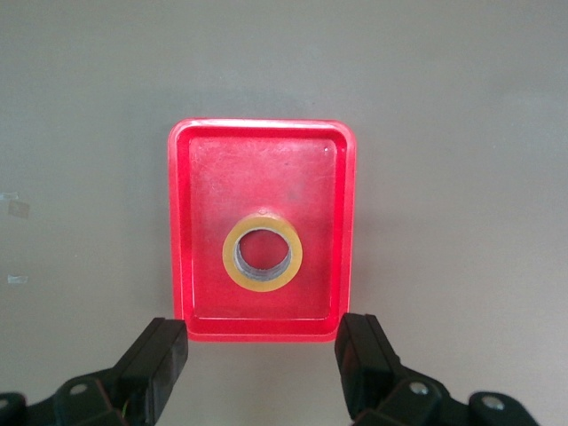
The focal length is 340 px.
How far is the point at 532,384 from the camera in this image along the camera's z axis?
57.9cm

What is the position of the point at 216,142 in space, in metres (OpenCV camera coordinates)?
(-0.102, -0.106, 0.506)

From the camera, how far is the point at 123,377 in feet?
0.396

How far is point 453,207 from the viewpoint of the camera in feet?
1.733

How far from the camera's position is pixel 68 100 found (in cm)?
49.6

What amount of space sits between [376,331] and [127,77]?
498mm

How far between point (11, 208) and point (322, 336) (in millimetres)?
517

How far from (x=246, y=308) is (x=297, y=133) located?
28.3 centimetres

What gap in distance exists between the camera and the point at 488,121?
508mm

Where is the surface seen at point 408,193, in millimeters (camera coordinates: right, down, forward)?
(187, -33, 524)

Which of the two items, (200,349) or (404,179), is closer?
(404,179)

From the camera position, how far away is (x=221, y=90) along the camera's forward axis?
0.497 meters

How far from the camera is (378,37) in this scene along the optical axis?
488 millimetres

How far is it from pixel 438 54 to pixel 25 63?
59.4 cm

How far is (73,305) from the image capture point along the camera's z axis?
545mm

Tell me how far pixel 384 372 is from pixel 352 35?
480mm

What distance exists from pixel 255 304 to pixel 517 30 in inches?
22.13

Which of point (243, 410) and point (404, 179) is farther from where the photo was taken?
point (243, 410)

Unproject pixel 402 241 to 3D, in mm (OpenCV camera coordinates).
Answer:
(182, 43, 536)

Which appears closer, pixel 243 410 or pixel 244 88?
pixel 244 88

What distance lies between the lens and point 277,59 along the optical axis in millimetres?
491
